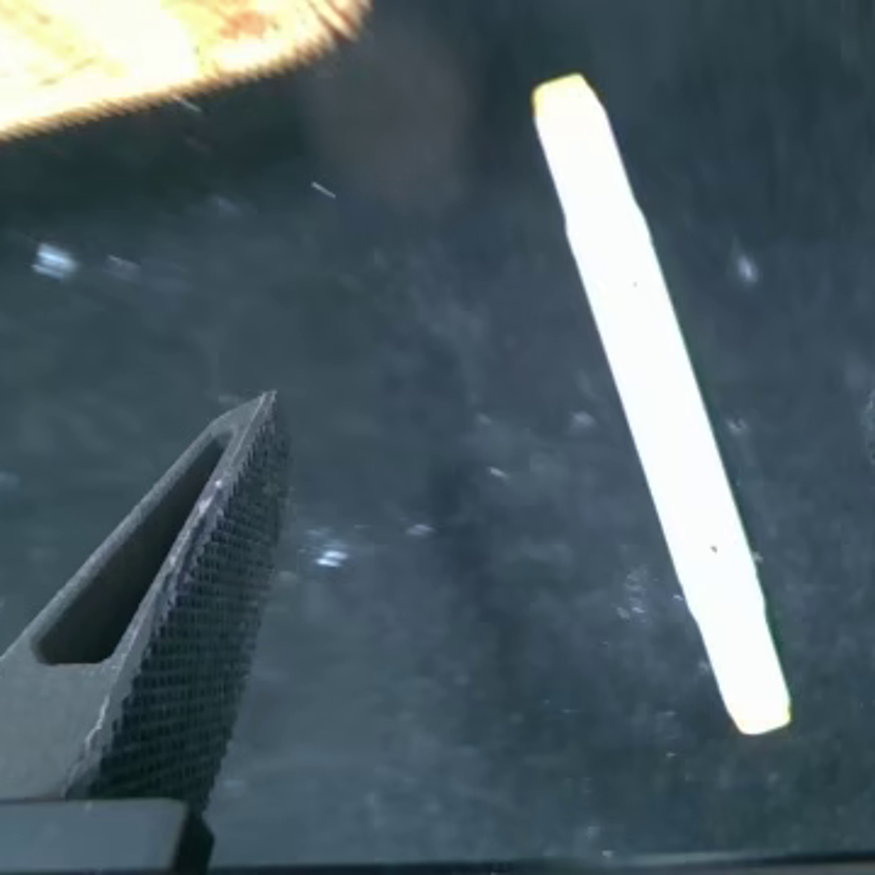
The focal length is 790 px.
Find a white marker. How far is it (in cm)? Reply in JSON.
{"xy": [608, 229], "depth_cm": 17.7}
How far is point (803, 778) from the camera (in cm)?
19.4
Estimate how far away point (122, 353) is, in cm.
17.8
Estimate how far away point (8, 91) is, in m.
0.157
